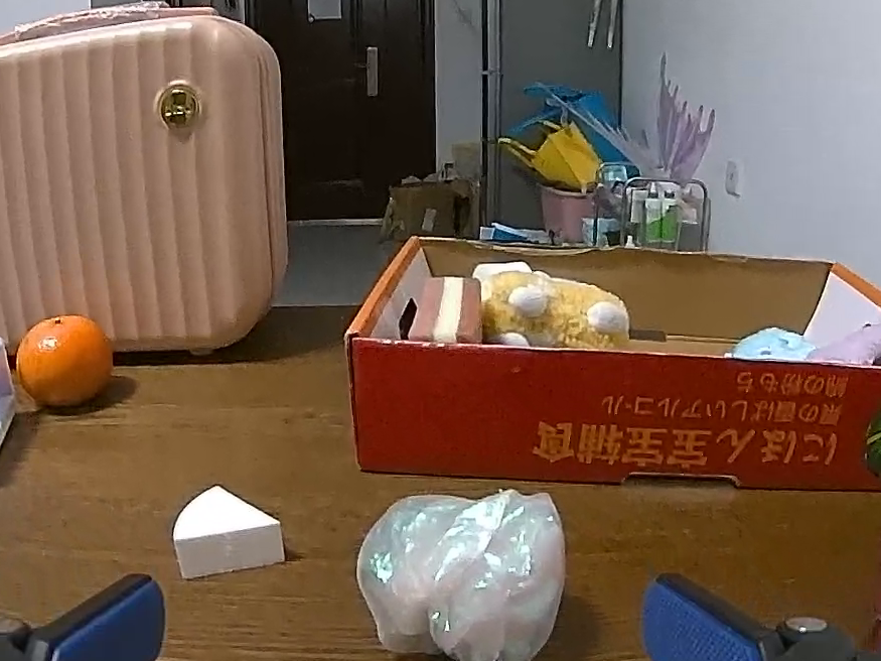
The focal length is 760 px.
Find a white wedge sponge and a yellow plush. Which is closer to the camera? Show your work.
White wedge sponge: pixel (227, 534), depth ≈ 29.5 cm
Yellow plush: pixel (552, 307), depth ≈ 44.6 cm
Depths: 29.5 < 44.6
Closer to the camera: white wedge sponge
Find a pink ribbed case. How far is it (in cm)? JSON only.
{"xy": [79, 186], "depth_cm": 46.2}
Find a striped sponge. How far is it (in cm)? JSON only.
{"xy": [446, 309], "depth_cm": 38.2}
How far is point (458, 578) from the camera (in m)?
0.225
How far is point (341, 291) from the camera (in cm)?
333.2
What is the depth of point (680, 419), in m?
0.339
